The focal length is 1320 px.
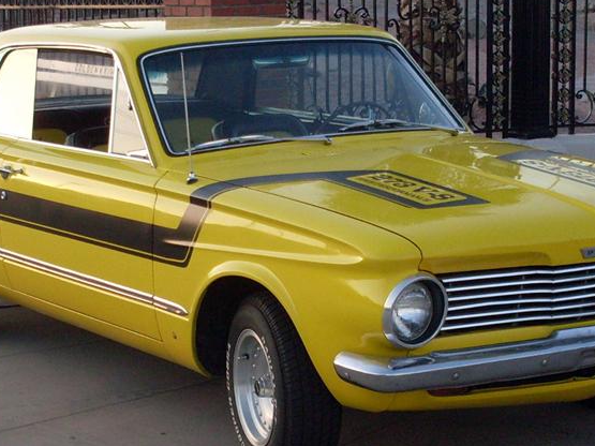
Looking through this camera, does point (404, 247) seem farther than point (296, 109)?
No

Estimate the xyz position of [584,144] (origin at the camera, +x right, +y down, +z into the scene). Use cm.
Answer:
(268, -74, 1230)

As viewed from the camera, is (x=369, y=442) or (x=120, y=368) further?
(x=120, y=368)

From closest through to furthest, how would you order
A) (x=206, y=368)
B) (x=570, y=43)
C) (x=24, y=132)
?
(x=206, y=368) → (x=24, y=132) → (x=570, y=43)

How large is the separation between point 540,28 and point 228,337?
7.51m

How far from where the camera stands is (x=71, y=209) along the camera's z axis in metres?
5.85

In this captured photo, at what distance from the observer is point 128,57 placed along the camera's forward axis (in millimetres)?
5810

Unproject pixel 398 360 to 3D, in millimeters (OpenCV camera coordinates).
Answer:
(341, 466, 4451)

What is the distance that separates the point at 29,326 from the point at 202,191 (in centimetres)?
265

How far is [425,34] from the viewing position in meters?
12.6

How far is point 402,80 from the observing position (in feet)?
21.0

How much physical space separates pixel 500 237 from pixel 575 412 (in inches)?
65.3

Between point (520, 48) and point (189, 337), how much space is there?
24.7ft

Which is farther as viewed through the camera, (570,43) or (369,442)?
(570,43)

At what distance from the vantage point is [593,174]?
547 cm

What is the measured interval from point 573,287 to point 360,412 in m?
1.57

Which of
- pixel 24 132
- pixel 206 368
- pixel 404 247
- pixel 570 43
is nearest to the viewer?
pixel 404 247

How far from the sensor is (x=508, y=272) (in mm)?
4617

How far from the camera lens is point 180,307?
5264 millimetres

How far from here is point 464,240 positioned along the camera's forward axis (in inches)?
178

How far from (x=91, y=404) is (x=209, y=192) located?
1.44 metres

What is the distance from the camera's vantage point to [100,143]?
19.7 ft

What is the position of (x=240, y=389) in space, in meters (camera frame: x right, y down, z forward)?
(-0.22, 0.65, 5.15)
